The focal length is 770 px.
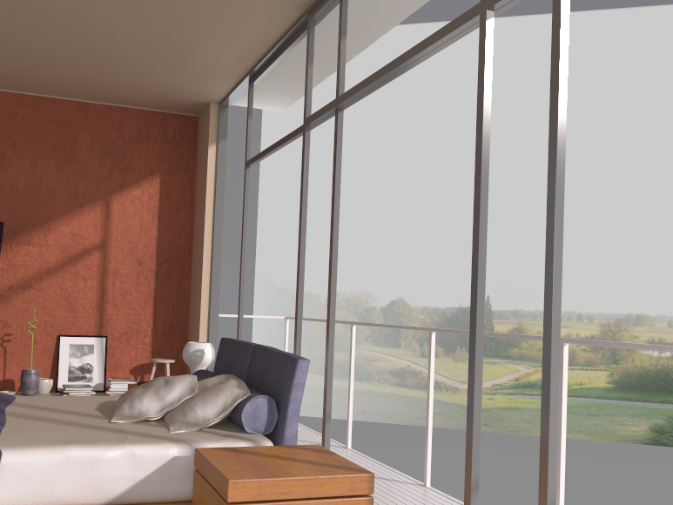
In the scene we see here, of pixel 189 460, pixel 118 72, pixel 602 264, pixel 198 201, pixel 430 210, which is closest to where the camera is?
pixel 189 460

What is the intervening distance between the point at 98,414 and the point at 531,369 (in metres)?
20.1

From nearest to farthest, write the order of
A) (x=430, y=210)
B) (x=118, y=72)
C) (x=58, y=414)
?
1. (x=58, y=414)
2. (x=118, y=72)
3. (x=430, y=210)

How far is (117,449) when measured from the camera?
10.7 feet

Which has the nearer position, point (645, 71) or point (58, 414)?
point (58, 414)

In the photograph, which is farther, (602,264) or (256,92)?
(602,264)

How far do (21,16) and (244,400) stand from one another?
11.5 feet

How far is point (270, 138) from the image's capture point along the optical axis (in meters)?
26.1

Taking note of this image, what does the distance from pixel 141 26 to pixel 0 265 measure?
10.1ft

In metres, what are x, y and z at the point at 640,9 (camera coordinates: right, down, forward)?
(8.90, -7.12, 22.67)

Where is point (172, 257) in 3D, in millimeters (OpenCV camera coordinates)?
(-1690, 51, 8012)

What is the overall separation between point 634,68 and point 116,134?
61.7 ft

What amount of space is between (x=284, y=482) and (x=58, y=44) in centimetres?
462

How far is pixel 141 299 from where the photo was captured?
7874mm

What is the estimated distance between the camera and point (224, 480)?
275cm

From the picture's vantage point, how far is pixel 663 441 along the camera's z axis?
2146 centimetres

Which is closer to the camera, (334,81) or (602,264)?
(602,264)

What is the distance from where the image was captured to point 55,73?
692 centimetres

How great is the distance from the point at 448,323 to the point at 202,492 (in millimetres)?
21023

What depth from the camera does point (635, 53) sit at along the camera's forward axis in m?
22.6

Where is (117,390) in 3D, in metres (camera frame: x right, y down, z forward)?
(-2.05, 1.29, 7.23)

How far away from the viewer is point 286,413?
11.9 ft

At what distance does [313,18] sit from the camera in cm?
514
